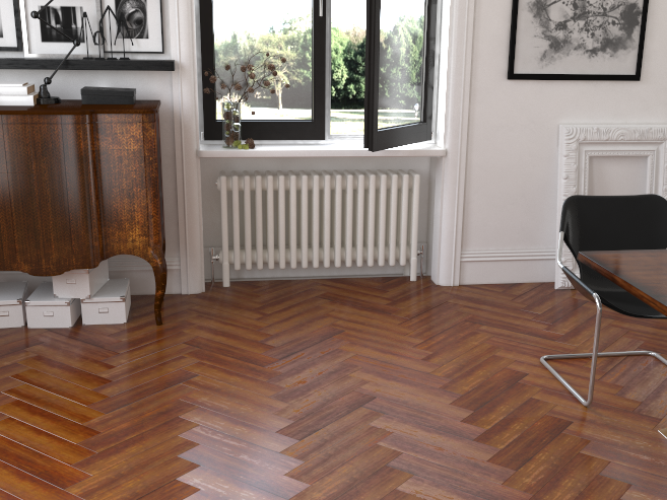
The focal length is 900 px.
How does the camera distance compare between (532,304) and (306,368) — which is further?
(532,304)

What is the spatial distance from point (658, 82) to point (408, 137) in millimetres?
1678

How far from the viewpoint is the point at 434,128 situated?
19.6 ft

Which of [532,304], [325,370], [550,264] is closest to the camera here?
[325,370]

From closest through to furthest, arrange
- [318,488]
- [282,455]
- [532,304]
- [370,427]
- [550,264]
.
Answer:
[318,488] → [282,455] → [370,427] → [532,304] → [550,264]

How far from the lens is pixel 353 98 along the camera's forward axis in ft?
29.4

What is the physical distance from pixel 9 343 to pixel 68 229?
0.68 meters

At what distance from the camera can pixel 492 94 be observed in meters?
5.72

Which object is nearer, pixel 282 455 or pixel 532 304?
pixel 282 455

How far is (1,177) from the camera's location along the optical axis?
474cm

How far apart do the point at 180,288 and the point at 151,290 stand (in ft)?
0.58

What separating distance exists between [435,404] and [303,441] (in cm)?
71

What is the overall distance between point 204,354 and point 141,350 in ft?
1.12

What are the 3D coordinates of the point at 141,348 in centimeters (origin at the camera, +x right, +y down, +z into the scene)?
(-101, 52, 476)

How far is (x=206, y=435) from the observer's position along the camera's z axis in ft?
12.3

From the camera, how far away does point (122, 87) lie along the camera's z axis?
539 cm

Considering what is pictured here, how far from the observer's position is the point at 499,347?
4826mm

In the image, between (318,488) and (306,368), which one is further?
(306,368)

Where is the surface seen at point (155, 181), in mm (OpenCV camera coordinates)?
(-958, -369, 4937)

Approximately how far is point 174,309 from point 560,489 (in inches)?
111

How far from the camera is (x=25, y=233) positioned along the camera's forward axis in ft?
15.8

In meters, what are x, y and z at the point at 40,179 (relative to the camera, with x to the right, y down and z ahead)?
(-1.52, -0.37, 4.77)

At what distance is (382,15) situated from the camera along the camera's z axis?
209 inches
